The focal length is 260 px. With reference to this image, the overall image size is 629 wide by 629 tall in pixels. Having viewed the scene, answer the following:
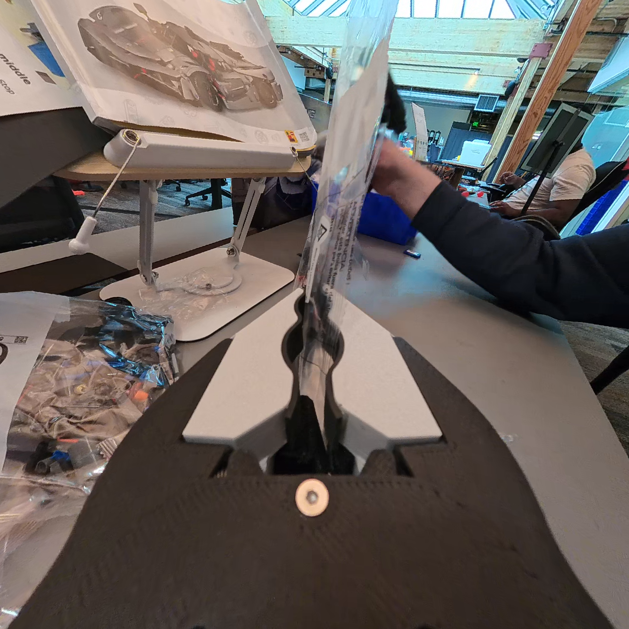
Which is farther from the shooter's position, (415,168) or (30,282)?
(415,168)

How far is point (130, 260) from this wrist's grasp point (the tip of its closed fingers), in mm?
386

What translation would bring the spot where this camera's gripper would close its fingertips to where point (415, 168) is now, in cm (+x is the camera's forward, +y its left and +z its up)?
(28.7, -16.7, 22.6)

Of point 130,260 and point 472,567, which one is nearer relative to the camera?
point 472,567

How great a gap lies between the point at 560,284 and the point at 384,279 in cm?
25.2

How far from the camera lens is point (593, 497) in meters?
0.20

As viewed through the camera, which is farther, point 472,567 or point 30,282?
point 30,282

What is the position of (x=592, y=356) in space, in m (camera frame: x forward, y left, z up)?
(1.650, -1.740, -0.265)

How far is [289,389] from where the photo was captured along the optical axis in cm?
7.5

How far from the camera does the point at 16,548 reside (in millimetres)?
137

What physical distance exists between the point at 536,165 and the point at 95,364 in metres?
2.14

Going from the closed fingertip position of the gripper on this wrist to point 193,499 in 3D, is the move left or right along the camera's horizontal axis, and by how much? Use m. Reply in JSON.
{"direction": "left", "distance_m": 0.022}

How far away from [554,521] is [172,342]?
341 mm

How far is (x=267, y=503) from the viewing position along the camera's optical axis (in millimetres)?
48

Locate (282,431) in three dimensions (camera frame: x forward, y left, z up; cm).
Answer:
(7.1, 0.9, -3.1)

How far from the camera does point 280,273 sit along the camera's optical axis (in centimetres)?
43.3

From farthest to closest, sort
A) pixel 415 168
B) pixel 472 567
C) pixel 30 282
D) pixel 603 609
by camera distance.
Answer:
pixel 415 168 > pixel 30 282 > pixel 603 609 > pixel 472 567

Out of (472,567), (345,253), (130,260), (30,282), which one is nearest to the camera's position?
(472,567)

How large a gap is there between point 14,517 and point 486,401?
35.7cm

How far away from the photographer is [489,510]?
0.05 metres

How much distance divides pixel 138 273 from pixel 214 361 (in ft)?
1.25

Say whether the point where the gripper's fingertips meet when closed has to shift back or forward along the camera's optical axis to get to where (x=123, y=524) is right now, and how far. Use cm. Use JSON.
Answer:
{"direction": "back", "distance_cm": 10.3}

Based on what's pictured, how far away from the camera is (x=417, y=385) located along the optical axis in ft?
0.25

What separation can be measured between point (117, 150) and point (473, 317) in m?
0.47

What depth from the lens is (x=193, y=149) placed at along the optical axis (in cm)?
22.9

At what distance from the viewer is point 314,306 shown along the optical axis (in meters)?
0.11

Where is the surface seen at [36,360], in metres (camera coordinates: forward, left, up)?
(0.176, 0.185, -0.031)
